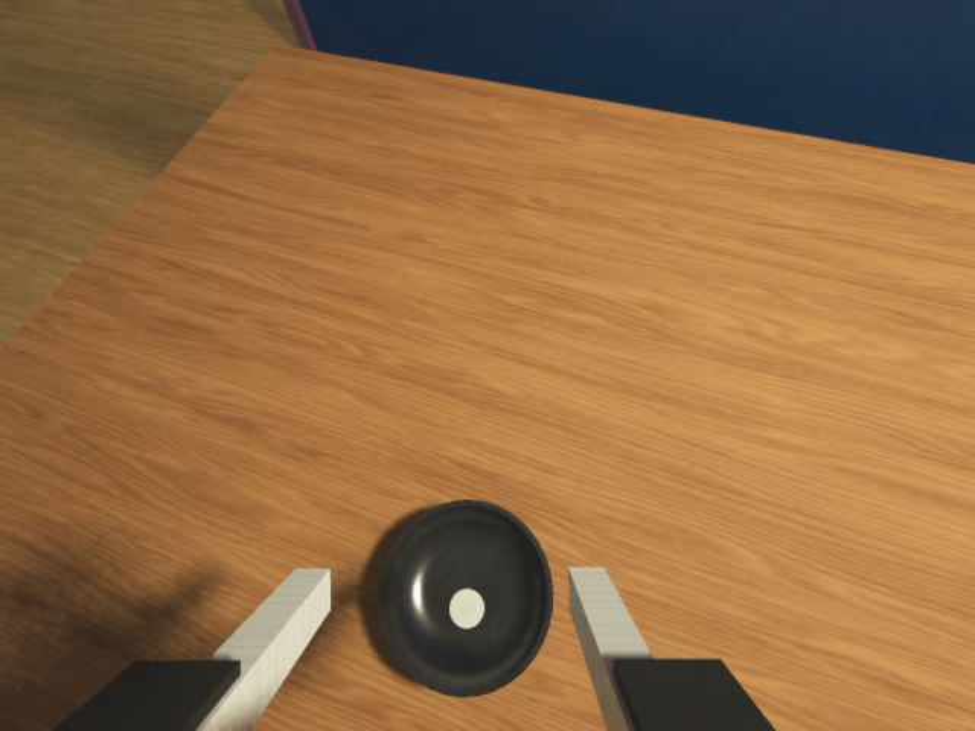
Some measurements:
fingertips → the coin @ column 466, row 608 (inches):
5.2
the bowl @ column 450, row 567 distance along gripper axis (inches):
4.8
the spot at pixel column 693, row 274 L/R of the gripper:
right
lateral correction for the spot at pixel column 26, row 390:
left
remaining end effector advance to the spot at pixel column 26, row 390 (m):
0.188
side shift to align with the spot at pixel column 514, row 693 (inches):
right by 0.9
